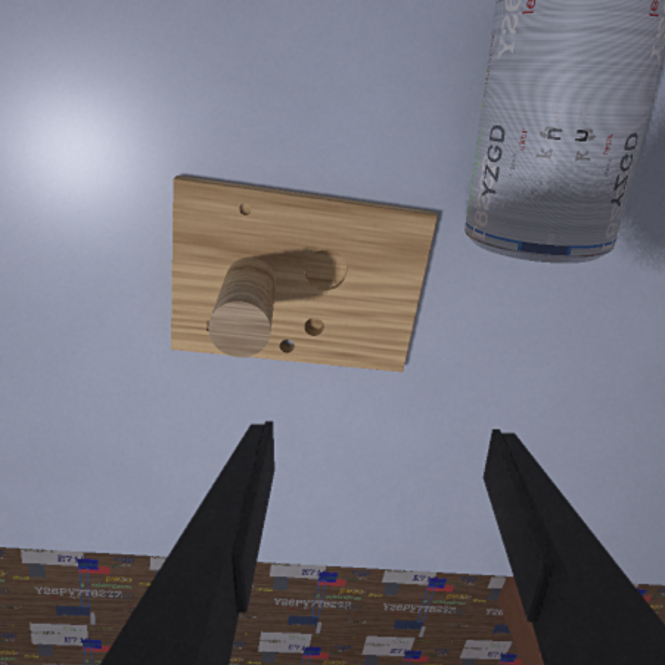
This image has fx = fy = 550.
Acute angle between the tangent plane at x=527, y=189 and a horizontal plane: 37°
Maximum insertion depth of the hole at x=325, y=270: 0.5 cm
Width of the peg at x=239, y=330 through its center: 2.8 cm
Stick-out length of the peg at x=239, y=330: 6.7 cm
